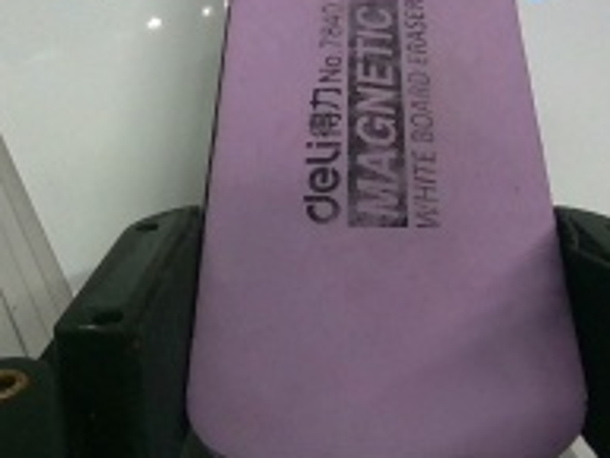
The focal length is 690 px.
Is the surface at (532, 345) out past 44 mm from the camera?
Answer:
yes
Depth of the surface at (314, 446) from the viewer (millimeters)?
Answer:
83 mm
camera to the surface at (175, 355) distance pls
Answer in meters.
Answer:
0.084 m
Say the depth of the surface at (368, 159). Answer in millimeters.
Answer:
104 mm
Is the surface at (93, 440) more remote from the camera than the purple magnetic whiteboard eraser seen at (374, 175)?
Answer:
no
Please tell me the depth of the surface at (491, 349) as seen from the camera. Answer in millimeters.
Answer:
89 mm
